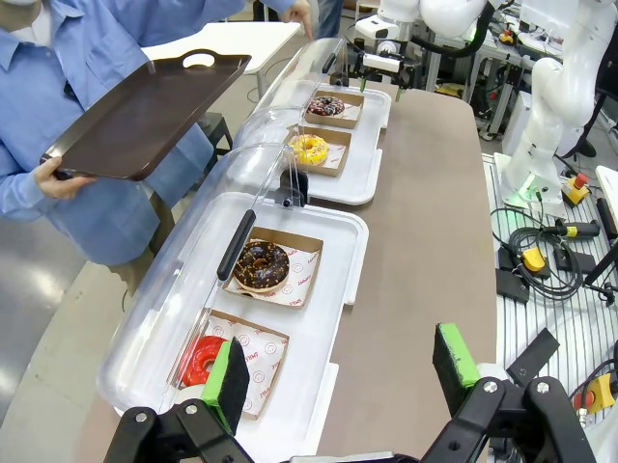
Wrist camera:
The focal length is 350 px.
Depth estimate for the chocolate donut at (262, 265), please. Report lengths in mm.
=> 556mm
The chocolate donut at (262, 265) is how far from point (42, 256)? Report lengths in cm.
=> 189.0cm
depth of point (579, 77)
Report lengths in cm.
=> 55.2cm
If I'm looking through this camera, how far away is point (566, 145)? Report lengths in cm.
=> 181.8cm
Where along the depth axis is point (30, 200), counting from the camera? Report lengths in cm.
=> 49.7cm
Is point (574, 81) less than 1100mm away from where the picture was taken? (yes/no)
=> yes
